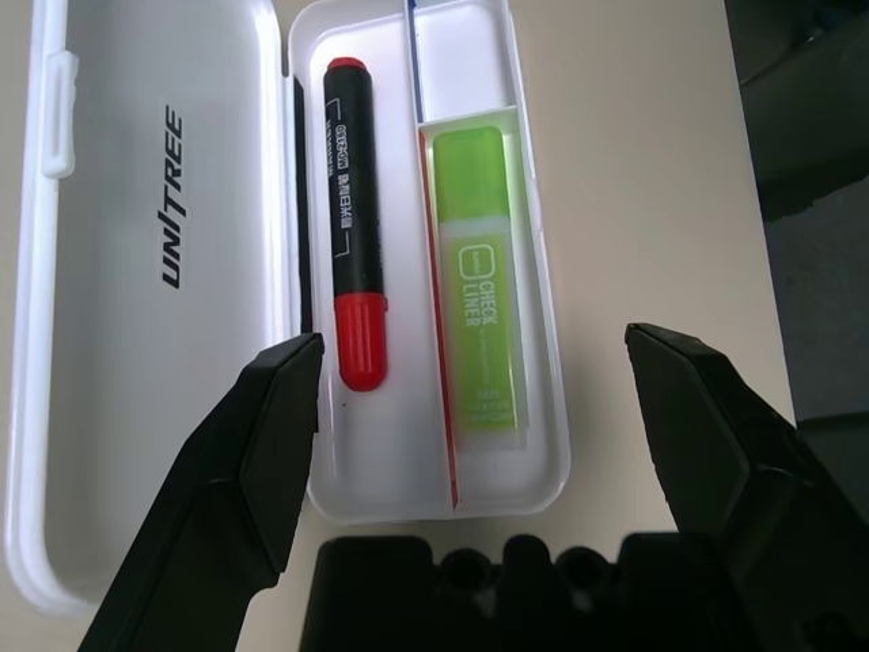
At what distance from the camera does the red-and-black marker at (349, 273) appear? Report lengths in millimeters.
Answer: 180 mm
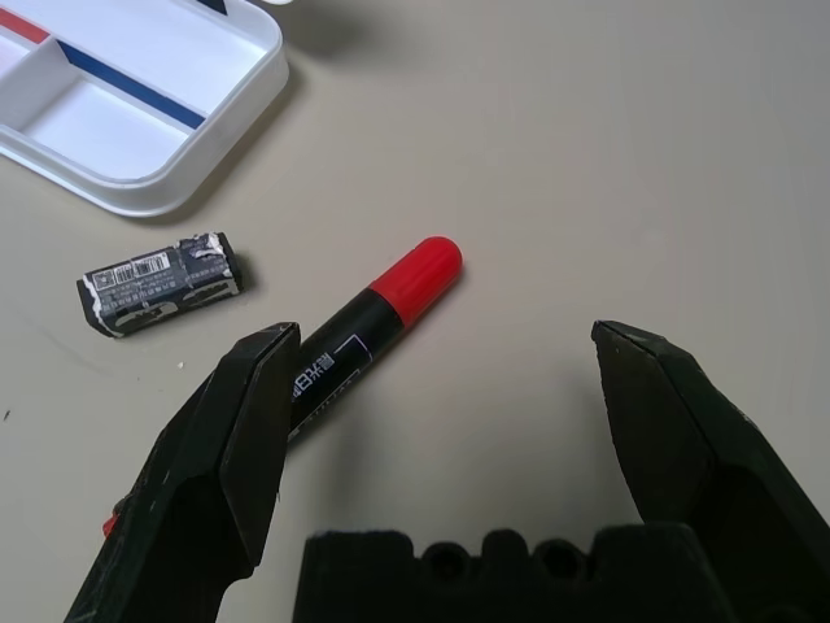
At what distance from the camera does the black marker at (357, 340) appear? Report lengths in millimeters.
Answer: 149 mm
